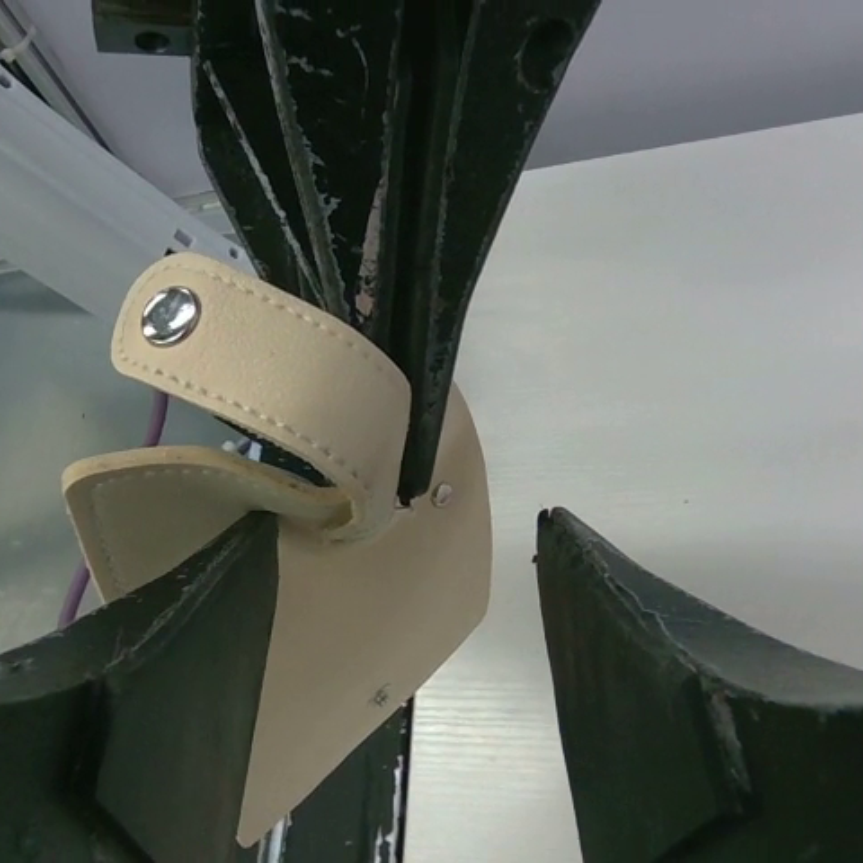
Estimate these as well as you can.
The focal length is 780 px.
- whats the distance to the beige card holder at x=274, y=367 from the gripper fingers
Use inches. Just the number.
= 2.0
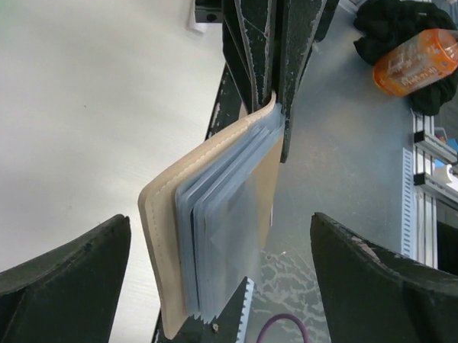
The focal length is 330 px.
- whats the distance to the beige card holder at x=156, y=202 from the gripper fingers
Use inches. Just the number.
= 2.0
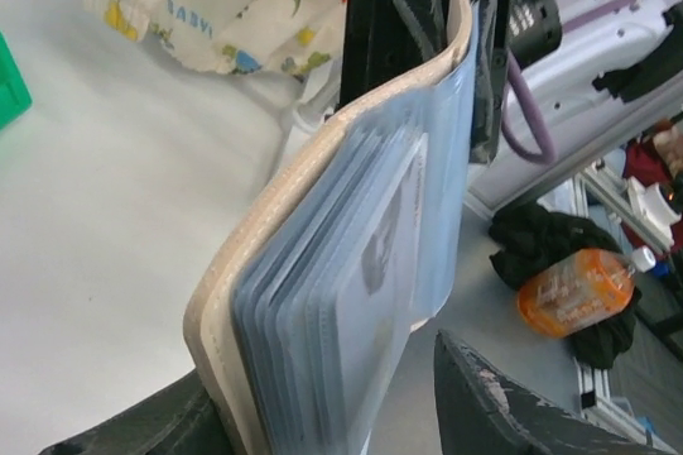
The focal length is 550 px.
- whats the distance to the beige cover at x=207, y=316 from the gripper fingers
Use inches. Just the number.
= 2.7
